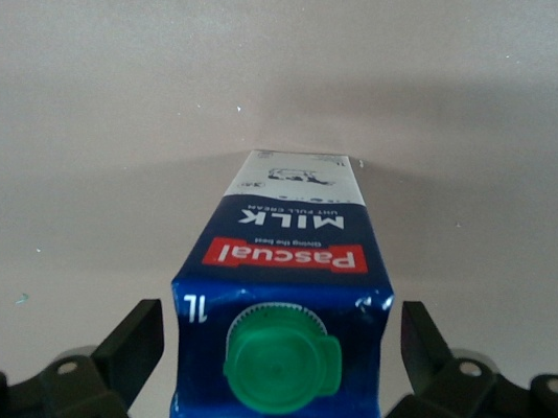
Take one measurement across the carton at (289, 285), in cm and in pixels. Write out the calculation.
Actual span: about 7.1 cm
Edges: (172, 283), (392, 287)
Span in pixels = sqrt((392 - 172)^2 + (287 - 283)^2) = 220 px
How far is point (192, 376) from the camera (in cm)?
12.8
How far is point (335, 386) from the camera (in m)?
0.123
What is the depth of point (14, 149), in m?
0.312
